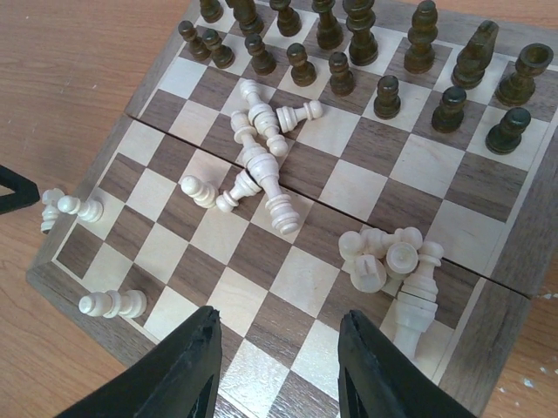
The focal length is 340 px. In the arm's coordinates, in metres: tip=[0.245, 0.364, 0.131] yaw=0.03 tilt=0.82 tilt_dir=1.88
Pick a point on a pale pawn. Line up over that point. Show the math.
Pale pawn: at (90, 209)
Where the gripper would land: (336, 317)
Offset right in the image ≈ -0.164 m
Offset up in the image ≈ 0.071 m
Image right, in the arm's axes = (cos(yaw), sin(yaw)) = (cos(0.03), sin(0.03)) = (1.000, 0.030)
Image up, in the arm's axes = (-sin(yaw), cos(yaw)) = (-0.030, 1.000)
Move = offset right × image right + offset up × image up = -0.164 × (1.000, 0.030) + 0.071 × (-0.030, 1.000) = (-0.166, 0.066) m
Goal = tip + move = (0.245, 0.364) + (-0.166, 0.066) = (0.079, 0.430) m
Distance to move = √((-0.166)² + 0.066²) = 0.179 m
Already lined up (within 0.02 m)? 0.179 ≥ 0.02, so no
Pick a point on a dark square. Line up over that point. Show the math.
Dark square: at (485, 186)
Where the gripper would land: (336, 317)
Offset right in the image ≈ 0.081 m
Offset up in the image ≈ 0.065 m
Image right, in the arm's axes = (cos(yaw), sin(yaw)) = (cos(0.03), sin(0.03)) = (1.000, 0.030)
Image up, in the arm's axes = (-sin(yaw), cos(yaw)) = (-0.030, 1.000)
Move = offset right × image right + offset up × image up = 0.081 × (1.000, 0.030) + 0.065 × (-0.030, 1.000) = (0.079, 0.067) m
Goal = tip + move = (0.245, 0.364) + (0.079, 0.067) = (0.324, 0.431) m
Distance to move = √(0.079² + 0.067²) = 0.104 m
Already lined up (within 0.02 m)? 0.104 ≥ 0.02, so no
